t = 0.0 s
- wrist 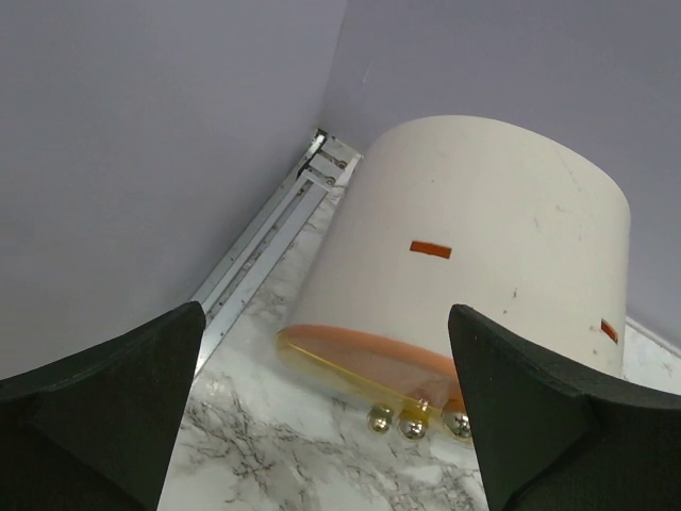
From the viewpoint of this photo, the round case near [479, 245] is 22.7 centimetres away.
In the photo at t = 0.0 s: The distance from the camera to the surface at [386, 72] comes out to 43.1 centimetres.
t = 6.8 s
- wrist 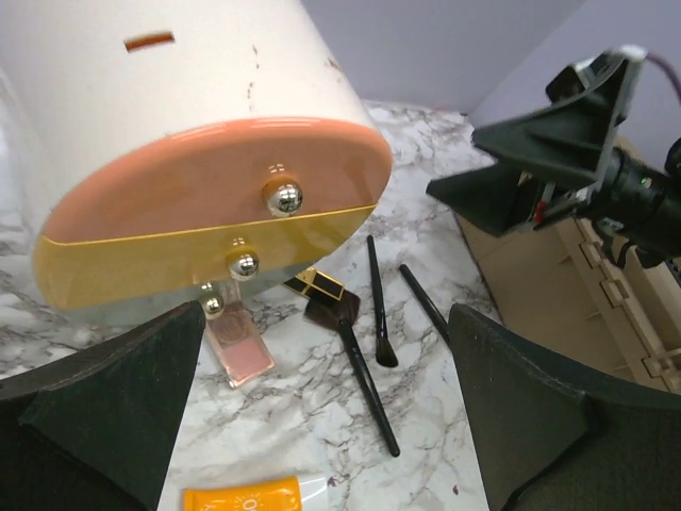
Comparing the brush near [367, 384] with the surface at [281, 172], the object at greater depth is the brush near [367, 384].
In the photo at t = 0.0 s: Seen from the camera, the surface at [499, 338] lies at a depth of 10.7 centimetres.
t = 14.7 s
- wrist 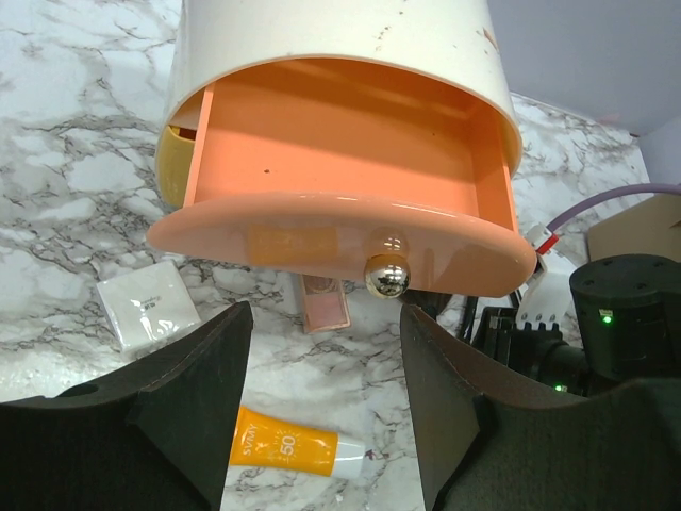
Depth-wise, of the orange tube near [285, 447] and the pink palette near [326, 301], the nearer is the orange tube.
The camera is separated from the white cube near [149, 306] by 30.4 centimetres.
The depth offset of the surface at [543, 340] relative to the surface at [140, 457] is 26.3 centimetres.
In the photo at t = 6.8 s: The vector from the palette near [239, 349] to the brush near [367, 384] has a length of 14.2 centimetres.
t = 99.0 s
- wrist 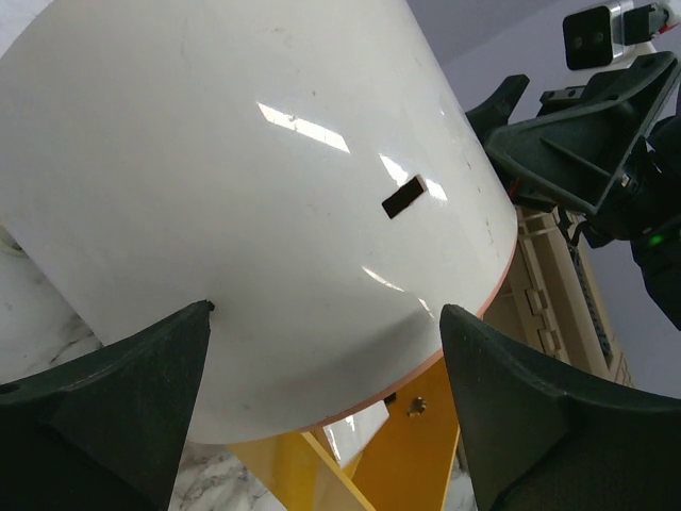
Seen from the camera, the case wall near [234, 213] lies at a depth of 13.6 centimetres.
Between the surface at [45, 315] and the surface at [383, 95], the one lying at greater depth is the surface at [45, 315].
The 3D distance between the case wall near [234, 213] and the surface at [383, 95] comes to 6.6 centimetres.
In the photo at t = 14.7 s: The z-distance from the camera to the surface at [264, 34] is 19.0 centimetres.
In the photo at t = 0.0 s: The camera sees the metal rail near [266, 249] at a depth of 47.5 centimetres.
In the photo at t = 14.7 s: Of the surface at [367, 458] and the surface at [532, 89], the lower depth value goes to the surface at [367, 458].
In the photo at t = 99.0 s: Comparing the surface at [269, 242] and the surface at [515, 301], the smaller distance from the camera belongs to the surface at [269, 242].
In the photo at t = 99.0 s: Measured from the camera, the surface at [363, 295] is 14.9 centimetres away.
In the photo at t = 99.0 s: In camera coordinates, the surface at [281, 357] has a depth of 15.2 centimetres.
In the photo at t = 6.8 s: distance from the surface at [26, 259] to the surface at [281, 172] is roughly 26.1 centimetres
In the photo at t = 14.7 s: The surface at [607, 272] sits 25.7 centimetres from the camera.
